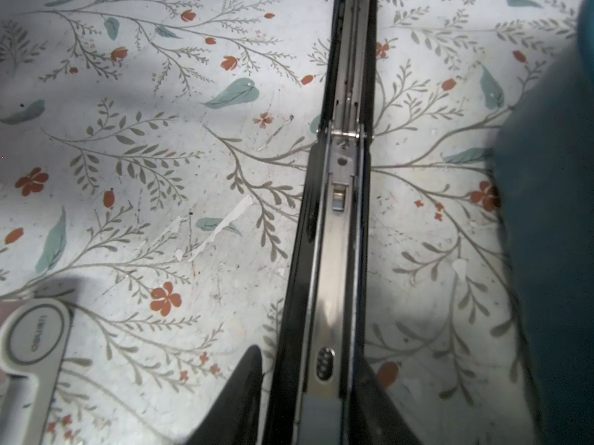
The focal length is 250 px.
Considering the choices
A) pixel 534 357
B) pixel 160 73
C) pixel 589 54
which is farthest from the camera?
pixel 160 73

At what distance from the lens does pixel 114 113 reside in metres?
0.154

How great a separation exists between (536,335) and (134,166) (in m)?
0.200

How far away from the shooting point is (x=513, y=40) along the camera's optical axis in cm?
15.2

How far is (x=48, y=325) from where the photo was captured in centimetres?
10.8

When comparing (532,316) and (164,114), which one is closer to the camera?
(532,316)

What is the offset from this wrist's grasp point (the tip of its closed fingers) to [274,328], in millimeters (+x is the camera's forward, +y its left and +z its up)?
(16, 11, 5)

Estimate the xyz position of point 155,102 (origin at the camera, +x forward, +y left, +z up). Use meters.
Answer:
(0.155, 0.087, 0.070)

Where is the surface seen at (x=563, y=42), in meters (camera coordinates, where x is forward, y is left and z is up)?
(0.149, -0.166, 0.105)

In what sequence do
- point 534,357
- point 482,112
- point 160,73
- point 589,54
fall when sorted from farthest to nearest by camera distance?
point 160,73
point 482,112
point 534,357
point 589,54

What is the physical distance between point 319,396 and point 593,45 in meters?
0.118

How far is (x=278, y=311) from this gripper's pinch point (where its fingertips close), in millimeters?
23

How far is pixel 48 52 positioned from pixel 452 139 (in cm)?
26.9

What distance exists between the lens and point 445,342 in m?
0.104

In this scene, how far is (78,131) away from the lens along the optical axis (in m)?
0.151

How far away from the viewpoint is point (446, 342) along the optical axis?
0.104m

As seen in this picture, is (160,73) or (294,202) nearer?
(294,202)

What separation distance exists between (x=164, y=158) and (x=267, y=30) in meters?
0.107

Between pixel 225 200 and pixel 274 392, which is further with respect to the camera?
pixel 225 200

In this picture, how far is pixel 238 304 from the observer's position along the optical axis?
115 mm

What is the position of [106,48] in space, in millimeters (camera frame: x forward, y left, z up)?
(172, 130, 112)

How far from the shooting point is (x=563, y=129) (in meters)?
0.076

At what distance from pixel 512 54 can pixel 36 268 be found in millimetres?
288

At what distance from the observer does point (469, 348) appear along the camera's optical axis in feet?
0.338

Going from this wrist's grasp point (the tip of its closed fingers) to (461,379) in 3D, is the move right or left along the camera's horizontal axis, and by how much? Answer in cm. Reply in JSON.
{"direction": "right", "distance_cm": 6.5}

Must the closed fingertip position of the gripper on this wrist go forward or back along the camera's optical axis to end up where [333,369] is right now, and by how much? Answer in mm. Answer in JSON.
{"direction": "back", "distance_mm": 19}

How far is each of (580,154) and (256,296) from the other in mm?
122
